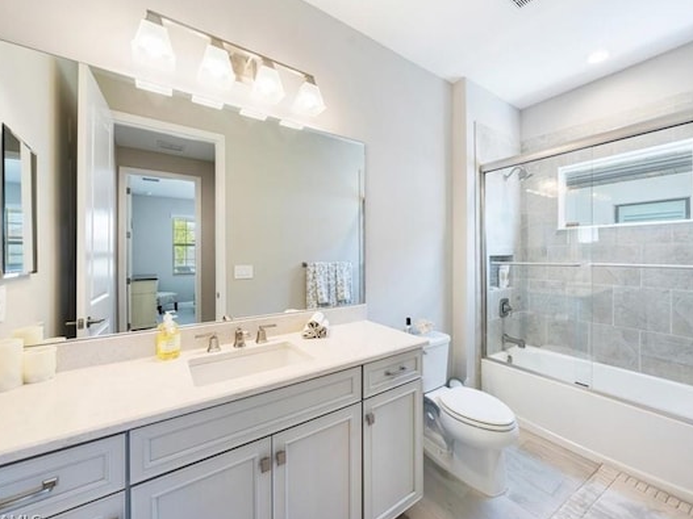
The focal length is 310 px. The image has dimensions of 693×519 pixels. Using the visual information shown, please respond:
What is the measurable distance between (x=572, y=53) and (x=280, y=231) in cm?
231

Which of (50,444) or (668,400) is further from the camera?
(668,400)

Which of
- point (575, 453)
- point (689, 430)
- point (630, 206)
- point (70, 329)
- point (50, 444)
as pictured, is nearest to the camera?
point (50, 444)

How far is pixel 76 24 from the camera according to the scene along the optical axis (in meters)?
1.25

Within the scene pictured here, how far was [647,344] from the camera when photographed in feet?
7.11

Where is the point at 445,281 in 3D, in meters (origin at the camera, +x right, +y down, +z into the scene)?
(0.79, 0.17, 2.40)

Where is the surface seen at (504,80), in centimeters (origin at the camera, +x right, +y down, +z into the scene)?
(127, -143, 239)

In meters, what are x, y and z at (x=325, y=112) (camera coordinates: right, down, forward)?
(-0.11, -0.85, 1.82)

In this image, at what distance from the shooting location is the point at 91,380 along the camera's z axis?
1111 mm

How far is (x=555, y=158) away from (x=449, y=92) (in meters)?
1.02

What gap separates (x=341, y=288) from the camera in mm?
1883

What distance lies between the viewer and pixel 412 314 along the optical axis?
86.6 inches

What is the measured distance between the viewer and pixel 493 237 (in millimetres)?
2615

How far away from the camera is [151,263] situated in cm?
141

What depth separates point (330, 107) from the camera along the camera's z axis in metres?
1.83

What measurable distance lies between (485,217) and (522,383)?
132 centimetres

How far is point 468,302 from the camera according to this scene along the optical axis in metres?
2.38

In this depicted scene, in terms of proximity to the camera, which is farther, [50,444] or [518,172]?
[518,172]

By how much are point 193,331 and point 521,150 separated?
10.1 ft

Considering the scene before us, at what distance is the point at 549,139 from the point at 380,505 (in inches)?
119

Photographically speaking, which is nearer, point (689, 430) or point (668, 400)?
point (689, 430)

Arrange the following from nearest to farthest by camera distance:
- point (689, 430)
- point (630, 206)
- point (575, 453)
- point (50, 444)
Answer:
point (50, 444), point (689, 430), point (575, 453), point (630, 206)

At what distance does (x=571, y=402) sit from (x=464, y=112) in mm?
2240
